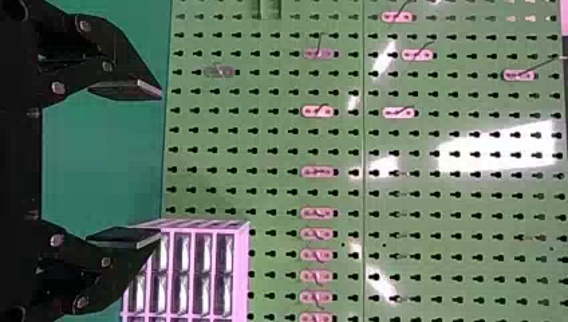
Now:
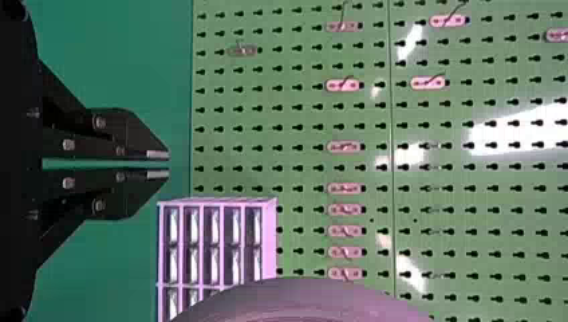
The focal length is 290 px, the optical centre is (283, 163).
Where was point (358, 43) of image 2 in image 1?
[334, 71]
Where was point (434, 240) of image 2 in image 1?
[401, 265]
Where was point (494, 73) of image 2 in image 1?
[458, 106]
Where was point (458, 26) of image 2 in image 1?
[426, 60]
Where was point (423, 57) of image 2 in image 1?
[395, 87]
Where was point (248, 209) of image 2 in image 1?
[220, 236]
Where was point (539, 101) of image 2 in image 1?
[497, 134]
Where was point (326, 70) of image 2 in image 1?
[302, 95]
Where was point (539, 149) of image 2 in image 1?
[496, 179]
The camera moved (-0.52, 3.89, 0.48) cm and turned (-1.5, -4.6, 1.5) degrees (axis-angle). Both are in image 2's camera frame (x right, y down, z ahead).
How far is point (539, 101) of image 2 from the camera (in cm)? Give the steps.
Match in image 1: (497, 134)
Lens distortion: small
With the camera's turn undone = (497, 134) rotated by (1.5, 4.6, -1.5) degrees = (535, 118)
Parallax in y = 118 − 101 = 17 px
Pixels from centre = 118 − 163 = -45 px
Depth = (focal length × move down − pixels from centre × move ahead) / parallax = (290 × 3.89 − (-45) × 0.48) / 17 = (1128.1 − (-21.6)) / 17 = 1149.7 / 17 = 67.6 cm
